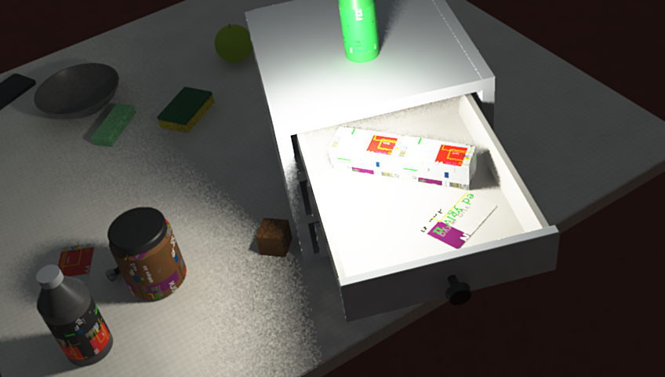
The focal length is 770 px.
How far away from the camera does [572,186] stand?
3.934ft

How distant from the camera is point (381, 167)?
0.987 metres

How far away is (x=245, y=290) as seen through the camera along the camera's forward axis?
112.7cm

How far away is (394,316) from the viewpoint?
41.85 inches

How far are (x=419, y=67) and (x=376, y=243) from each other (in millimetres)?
258

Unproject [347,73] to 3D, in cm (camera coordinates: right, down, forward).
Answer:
(2.0, -15.4, 103.5)

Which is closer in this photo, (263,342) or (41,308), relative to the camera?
(41,308)

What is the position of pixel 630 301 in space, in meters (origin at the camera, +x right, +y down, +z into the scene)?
(0.700, 0.265, 1.819)

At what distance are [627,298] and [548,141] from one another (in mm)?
726

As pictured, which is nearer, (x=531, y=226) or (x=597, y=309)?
(x=531, y=226)

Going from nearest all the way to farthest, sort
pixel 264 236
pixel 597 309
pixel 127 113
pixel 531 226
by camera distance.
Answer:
pixel 531 226 < pixel 264 236 < pixel 127 113 < pixel 597 309

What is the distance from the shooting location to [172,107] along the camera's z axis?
4.692ft

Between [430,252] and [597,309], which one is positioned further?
[597,309]

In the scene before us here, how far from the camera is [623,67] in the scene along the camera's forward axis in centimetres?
245.7

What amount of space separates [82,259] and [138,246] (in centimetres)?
20.1

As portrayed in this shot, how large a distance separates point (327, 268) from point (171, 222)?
282 millimetres

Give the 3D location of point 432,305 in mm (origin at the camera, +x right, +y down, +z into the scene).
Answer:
(141, 165, 1090)

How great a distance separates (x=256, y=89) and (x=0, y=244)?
53.5 cm

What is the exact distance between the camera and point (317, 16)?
3.771 ft

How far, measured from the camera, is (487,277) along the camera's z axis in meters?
0.841

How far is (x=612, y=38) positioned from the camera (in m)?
2.576

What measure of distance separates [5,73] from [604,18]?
1958 mm

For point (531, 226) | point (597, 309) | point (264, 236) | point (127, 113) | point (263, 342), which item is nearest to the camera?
point (531, 226)
